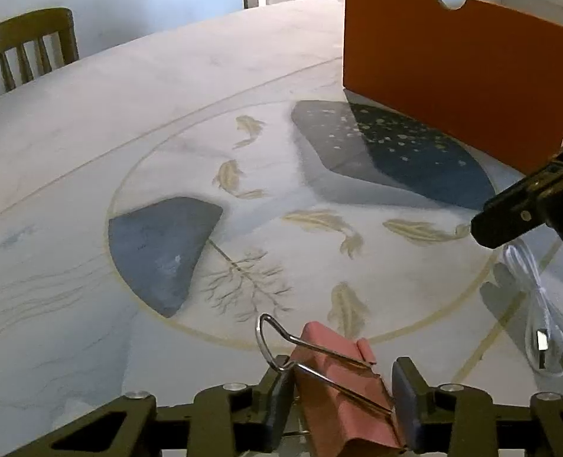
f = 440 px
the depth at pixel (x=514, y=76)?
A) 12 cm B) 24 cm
B) 24 cm
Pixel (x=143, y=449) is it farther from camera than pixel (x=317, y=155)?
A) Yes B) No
B) No
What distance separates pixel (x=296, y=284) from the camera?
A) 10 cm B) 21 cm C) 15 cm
B) 21 cm
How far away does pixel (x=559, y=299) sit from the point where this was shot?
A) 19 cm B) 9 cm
A) 19 cm
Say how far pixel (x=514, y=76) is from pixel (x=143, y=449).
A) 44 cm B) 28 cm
B) 28 cm
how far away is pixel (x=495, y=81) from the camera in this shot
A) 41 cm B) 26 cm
B) 26 cm
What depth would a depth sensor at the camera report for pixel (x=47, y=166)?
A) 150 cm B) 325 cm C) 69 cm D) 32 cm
D) 32 cm
